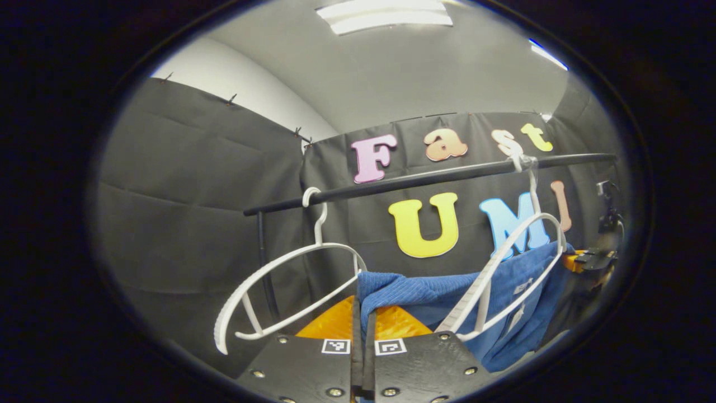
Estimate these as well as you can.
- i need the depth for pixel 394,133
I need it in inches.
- Approximately 39 inches.
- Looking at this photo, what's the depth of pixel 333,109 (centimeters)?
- 203 centimeters, roughly.
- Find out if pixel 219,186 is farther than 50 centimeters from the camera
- Yes.
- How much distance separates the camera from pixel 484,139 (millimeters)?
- Depth: 800 millimeters.
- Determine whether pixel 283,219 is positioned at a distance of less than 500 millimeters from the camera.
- No.
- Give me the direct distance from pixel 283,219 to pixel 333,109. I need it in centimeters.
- Estimated: 188 centimeters.
